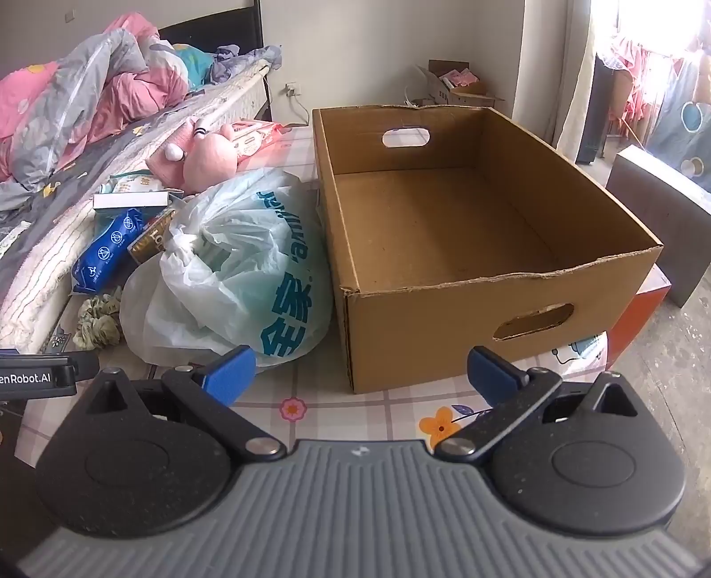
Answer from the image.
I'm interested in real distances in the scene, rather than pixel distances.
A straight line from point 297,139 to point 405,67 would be 149 centimeters long.
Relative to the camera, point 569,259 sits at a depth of 34 centimeters.
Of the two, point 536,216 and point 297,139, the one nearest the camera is point 536,216.
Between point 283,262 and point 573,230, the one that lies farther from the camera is point 573,230.
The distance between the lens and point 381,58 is 170 centimeters.
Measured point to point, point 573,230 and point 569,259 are 4 centimeters apart.
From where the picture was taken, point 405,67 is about 174 centimeters away.
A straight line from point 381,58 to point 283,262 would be 192 centimeters long.
